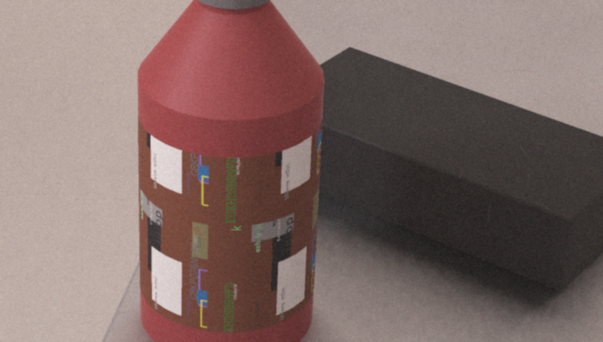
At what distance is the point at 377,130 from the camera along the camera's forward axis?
74.6cm

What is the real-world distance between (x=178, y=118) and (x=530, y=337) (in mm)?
174

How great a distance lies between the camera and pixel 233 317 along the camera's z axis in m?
0.646

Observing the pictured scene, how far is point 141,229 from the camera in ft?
2.142

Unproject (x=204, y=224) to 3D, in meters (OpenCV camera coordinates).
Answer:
(-0.035, 0.019, 0.626)

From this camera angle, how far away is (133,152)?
223.9 cm

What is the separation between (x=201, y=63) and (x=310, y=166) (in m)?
0.060

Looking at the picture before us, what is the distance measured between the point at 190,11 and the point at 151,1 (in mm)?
2039

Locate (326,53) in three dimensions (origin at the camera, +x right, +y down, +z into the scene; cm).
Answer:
(1.3, -6.1, 88.8)

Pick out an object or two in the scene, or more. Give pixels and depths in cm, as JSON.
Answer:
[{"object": "box", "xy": [462, 167], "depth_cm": 72.2}]

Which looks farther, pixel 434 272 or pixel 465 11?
pixel 465 11

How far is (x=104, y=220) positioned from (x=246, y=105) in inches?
59.42

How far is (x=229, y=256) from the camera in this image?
63.2 cm

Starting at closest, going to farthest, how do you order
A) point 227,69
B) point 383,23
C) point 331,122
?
point 227,69, point 331,122, point 383,23

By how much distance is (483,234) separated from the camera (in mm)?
720

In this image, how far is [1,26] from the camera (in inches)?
100.10

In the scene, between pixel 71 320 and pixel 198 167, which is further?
pixel 71 320

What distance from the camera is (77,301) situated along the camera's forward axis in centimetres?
194.7
